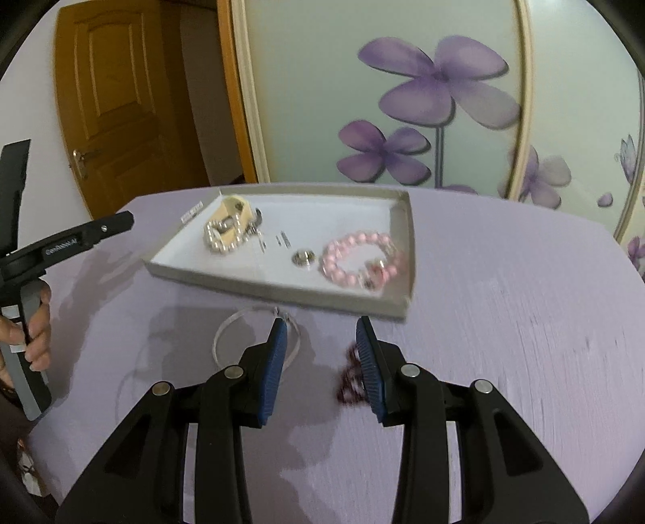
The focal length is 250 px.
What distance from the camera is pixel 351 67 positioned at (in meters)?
0.508

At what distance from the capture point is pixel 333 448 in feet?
0.388

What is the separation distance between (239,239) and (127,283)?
17.1 cm

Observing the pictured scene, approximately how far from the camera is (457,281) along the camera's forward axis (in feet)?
0.698

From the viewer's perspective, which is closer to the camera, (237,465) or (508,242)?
(237,465)

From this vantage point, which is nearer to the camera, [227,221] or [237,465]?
[237,465]

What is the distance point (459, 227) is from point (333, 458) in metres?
0.285

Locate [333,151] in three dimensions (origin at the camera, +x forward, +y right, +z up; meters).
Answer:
(0.687, 0.035, 0.325)

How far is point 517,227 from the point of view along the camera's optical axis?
10.74 inches

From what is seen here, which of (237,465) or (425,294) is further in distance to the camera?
(425,294)

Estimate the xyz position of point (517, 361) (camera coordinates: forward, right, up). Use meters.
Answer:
(0.139, 0.155, -0.079)

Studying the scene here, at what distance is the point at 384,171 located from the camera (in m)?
0.691

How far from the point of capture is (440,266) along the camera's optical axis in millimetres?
231

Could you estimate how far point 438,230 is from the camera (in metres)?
0.279

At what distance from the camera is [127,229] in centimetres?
17.0

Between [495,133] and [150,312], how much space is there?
0.850 meters

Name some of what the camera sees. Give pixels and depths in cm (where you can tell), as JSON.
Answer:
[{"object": "thin silver bangle", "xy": [224, 325]}, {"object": "small silver ring", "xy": [304, 257]}, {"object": "pink bead bracelet", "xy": [359, 260]}, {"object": "tan holder", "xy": [226, 210], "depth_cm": 31.8}, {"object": "dark red bead bracelet", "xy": [351, 377]}]

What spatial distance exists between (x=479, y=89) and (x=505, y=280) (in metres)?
0.592
